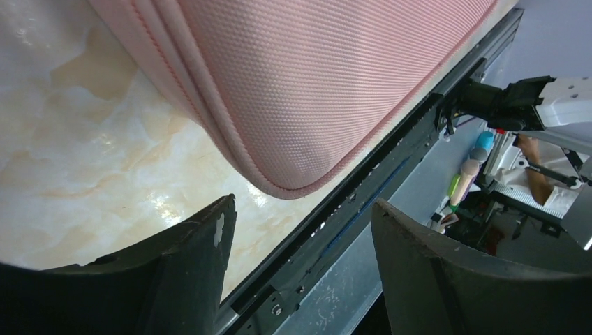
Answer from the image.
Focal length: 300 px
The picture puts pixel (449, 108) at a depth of 564 mm.
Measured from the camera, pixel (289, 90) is 99 mm away.
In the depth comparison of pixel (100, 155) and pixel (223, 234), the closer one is pixel (223, 234).
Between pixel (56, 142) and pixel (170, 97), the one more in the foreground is pixel (56, 142).
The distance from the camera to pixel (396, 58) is 141 mm.
